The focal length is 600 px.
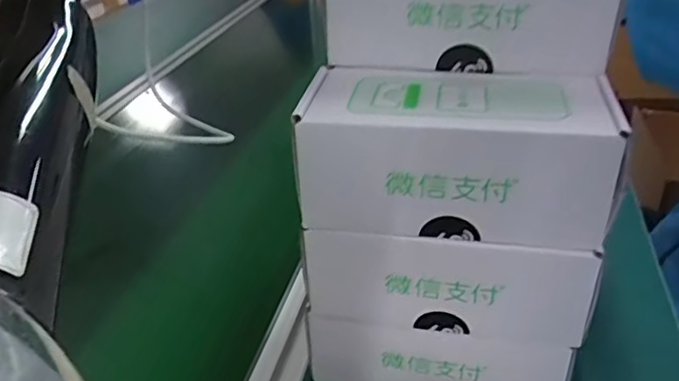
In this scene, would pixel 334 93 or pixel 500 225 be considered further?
pixel 334 93

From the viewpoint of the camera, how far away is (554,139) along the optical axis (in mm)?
317

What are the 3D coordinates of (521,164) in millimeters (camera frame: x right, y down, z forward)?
(101, -14, 330)

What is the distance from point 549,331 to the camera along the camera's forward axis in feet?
1.27

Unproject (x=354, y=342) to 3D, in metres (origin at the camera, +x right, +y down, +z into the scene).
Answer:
(0.011, 0.111, 0.435)

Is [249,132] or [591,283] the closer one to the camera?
[591,283]

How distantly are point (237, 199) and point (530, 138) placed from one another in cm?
36.0

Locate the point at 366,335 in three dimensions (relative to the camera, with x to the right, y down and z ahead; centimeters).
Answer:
(1.9, 10.4, 42.7)

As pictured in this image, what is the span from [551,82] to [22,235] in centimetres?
34.3

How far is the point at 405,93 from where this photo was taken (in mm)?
386

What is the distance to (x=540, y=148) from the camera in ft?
1.06

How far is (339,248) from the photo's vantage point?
389mm

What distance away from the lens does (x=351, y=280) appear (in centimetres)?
40.1

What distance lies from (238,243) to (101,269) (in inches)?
6.24

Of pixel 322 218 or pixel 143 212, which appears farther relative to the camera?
pixel 143 212

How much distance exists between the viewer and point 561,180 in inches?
13.02

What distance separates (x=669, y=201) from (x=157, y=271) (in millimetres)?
1202

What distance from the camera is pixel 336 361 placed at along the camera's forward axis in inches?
17.76

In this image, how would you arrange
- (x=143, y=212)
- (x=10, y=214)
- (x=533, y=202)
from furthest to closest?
(x=143, y=212), (x=533, y=202), (x=10, y=214)

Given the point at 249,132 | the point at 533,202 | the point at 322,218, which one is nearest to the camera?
the point at 533,202

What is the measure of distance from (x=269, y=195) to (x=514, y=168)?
12.56 inches

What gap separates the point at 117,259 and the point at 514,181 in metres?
0.47

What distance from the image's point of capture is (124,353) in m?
0.69
